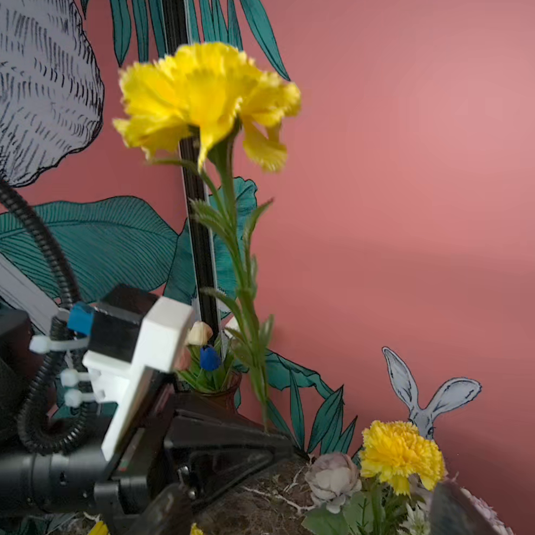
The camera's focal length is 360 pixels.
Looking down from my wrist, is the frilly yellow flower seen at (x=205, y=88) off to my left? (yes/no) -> Yes
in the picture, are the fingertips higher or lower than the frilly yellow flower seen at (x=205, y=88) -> Lower
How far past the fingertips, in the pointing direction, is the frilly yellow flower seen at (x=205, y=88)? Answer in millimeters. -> Approx. 99 mm
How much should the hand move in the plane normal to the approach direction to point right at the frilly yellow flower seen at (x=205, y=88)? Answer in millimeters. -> Left by 42 mm, up by 91 mm
